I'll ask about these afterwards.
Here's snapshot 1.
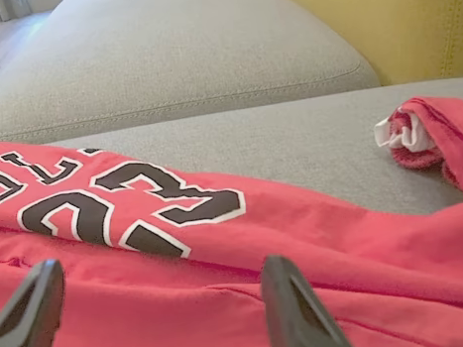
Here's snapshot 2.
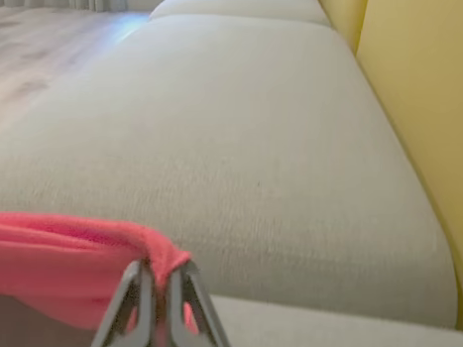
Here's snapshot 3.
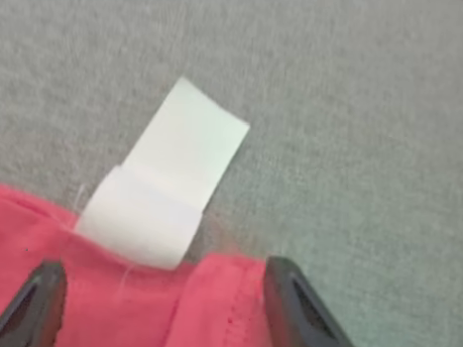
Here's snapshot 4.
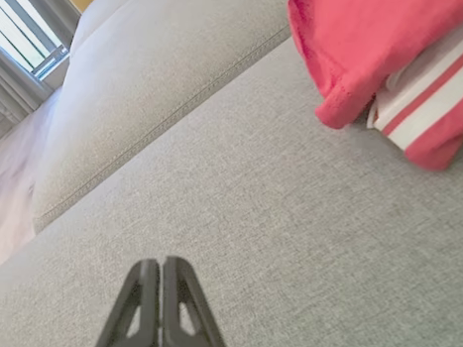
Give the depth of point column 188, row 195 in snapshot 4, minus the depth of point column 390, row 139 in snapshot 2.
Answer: -0.370 m
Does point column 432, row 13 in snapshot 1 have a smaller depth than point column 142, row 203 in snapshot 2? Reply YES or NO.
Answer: NO
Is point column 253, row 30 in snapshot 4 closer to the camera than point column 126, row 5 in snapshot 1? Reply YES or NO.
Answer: YES
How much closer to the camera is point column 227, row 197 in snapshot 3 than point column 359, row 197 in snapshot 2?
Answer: 0.380 m
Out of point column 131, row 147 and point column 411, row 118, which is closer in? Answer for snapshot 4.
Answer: point column 411, row 118
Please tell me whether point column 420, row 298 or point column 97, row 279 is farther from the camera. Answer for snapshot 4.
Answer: point column 97, row 279
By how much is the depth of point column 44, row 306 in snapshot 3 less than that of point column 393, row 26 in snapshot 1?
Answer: 0.550 m
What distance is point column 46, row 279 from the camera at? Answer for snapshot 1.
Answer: 0.094 m
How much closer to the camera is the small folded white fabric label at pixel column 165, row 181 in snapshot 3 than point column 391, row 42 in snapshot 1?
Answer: 0.515 m
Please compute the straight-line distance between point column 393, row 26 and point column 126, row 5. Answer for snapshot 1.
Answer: 0.554 m
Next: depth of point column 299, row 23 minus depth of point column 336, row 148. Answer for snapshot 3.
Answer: 0.029 m
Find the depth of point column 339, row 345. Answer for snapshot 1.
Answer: 0.080 m
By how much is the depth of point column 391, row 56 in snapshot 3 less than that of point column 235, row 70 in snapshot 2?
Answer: 0.652 m
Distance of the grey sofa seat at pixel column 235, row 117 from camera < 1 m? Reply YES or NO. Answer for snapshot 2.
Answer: YES
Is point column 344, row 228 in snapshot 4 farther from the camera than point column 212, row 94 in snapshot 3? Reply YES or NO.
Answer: YES
